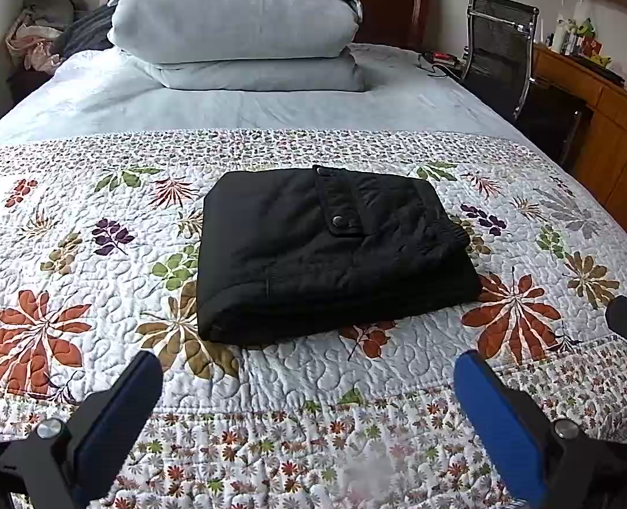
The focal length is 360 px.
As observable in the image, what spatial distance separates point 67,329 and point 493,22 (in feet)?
5.725

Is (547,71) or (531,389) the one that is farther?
(547,71)

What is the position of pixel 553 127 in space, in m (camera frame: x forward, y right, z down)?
(1.339, 1.141, -0.605)

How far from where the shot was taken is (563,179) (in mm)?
762

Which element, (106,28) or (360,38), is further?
(360,38)

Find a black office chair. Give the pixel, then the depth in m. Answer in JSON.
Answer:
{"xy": [498, 44], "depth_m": 1.228}

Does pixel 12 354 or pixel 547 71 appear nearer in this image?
pixel 12 354

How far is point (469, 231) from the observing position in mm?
542

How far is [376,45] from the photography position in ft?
5.664

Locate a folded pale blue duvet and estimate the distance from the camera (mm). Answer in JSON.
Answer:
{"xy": [237, 21], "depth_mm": 798}

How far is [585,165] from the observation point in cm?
149.3

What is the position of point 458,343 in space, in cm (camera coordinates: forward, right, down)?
(38.4, 16.9, 10.4)

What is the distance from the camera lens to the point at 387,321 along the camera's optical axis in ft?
1.326

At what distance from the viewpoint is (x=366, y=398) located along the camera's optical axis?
330 millimetres

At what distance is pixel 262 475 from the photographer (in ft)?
0.861

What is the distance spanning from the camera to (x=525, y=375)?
35.3 cm

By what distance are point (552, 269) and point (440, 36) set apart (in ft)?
6.636

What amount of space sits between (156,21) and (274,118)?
438 mm

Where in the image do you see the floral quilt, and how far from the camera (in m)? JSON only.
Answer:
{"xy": [15, 282], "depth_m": 0.358}

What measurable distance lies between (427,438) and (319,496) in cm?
11.7
